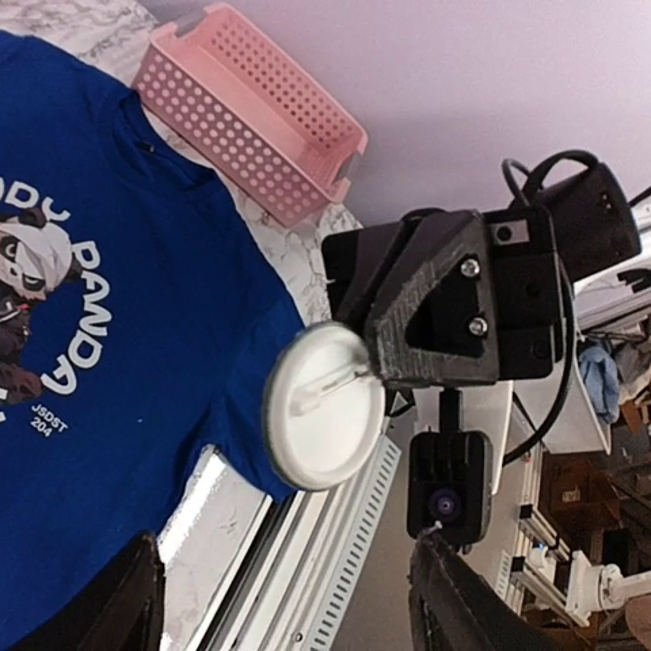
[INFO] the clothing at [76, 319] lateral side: left
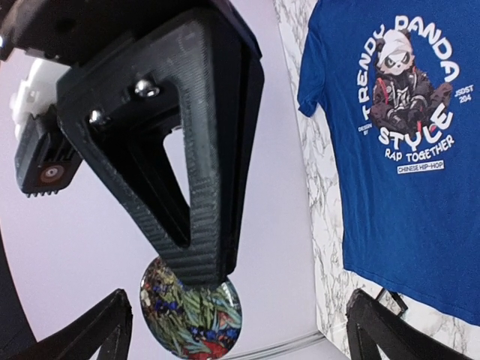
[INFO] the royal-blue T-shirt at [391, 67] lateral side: right
